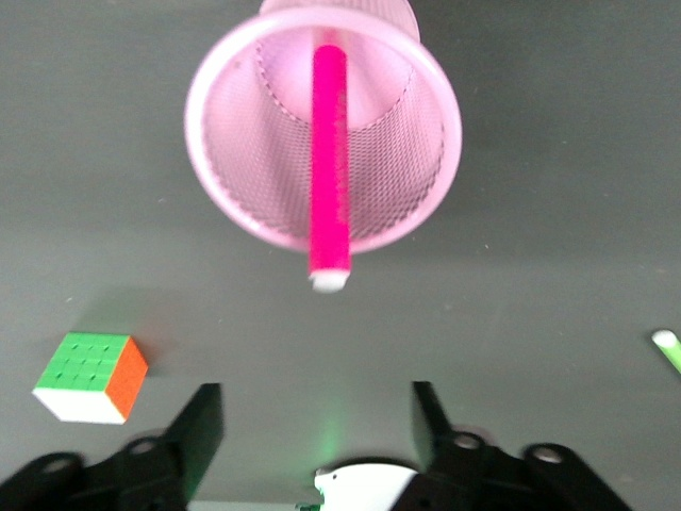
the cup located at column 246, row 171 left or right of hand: Left.
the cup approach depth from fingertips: 0.013 metres.
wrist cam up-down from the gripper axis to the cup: Up 0.098 metres.
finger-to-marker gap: 0.100 metres.
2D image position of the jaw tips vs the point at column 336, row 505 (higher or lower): Higher.
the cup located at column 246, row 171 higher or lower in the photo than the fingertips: Higher.
